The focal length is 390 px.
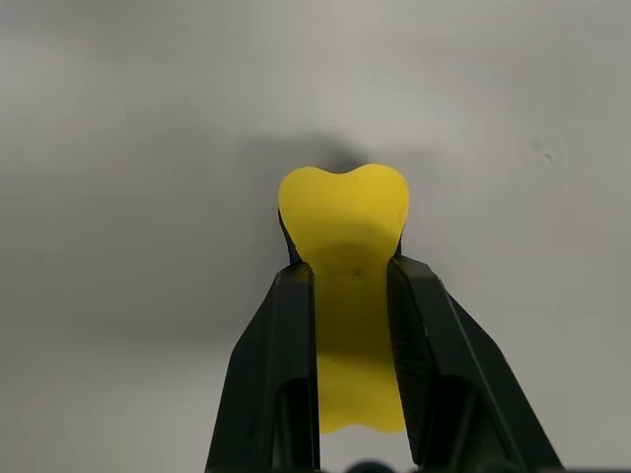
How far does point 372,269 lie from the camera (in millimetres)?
91

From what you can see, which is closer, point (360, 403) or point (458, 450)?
point (458, 450)

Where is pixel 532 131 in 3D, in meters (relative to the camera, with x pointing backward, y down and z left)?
(-0.110, -0.030, -0.063)

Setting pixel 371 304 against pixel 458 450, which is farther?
pixel 371 304

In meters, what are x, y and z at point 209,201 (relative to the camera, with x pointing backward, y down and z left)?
(-0.106, -0.009, 0.028)

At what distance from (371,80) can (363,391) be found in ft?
0.257

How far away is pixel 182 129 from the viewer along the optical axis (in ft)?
0.335

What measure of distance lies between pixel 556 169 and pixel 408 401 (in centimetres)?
8.3

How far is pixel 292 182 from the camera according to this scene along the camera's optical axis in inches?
3.61

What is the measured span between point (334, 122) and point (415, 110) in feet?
0.073

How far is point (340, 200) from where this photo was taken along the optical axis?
0.299 ft

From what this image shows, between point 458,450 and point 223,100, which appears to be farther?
point 223,100

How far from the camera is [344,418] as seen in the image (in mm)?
91

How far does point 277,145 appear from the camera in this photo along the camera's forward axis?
0.342 feet

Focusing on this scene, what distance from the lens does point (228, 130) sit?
10.3cm

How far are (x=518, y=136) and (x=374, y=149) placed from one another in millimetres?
42

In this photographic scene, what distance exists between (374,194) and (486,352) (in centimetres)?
4.2

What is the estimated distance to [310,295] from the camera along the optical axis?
0.248 ft

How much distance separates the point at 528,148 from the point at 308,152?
0.064 m

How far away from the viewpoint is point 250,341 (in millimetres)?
68

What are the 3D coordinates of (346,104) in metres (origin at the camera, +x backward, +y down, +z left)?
(-0.103, -0.035, -0.009)
